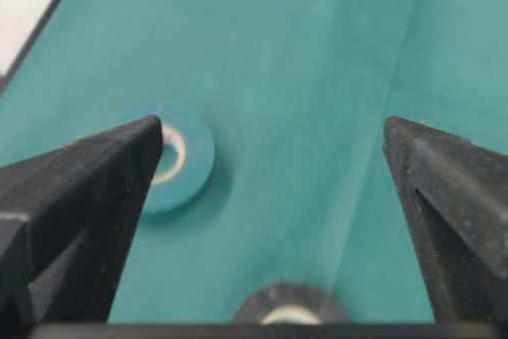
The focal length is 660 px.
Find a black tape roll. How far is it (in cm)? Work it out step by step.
Pixel: (280, 302)
Opposite edges: (242, 304), (337, 302)
Span in pixels = √((337 − 242)² + (304 − 302)²) = 95 px
Real span ≈ 4.9 cm
Depth = focal length × real span ÷ span in pixels = 660 × 4.9 ÷ 95 = 34.0 cm
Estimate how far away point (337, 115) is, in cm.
40.7
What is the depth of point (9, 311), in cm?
8.5
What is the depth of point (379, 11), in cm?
44.7
